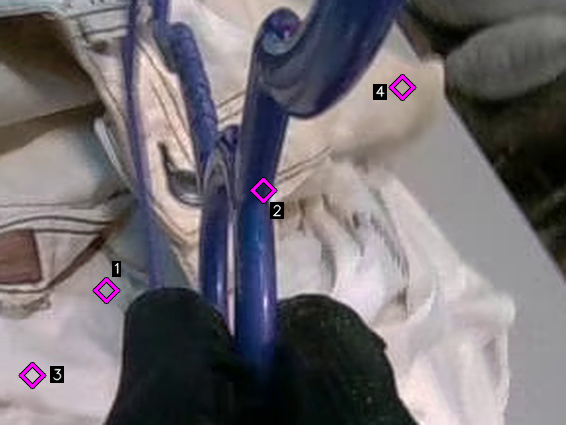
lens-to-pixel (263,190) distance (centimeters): 9.2
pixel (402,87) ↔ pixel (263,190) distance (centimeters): 37.8
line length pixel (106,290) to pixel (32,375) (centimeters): 5.5
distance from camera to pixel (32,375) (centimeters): 31.1
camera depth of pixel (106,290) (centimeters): 35.1
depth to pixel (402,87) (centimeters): 45.8
